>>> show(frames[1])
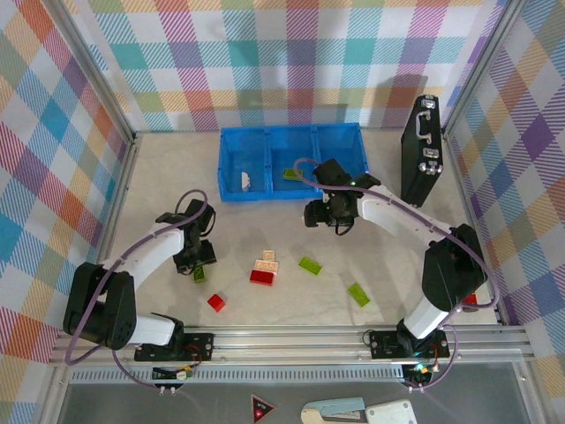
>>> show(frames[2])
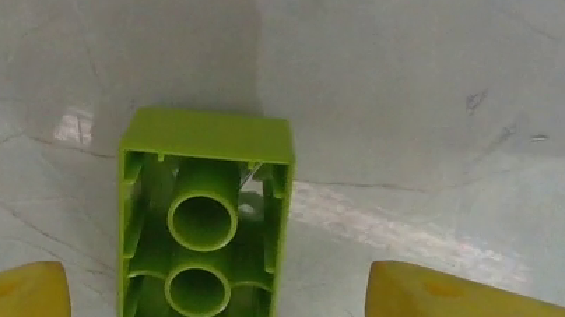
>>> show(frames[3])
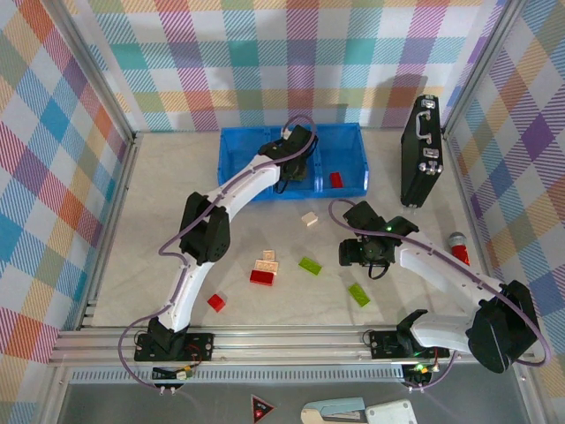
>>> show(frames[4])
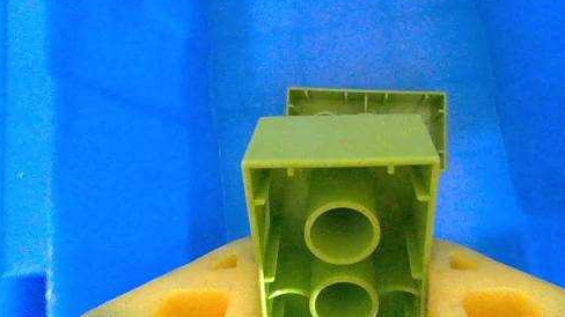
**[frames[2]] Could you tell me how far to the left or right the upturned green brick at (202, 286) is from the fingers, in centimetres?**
Left 0.3 centimeters.

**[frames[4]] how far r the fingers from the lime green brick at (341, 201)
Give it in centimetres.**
2.5 centimeters.

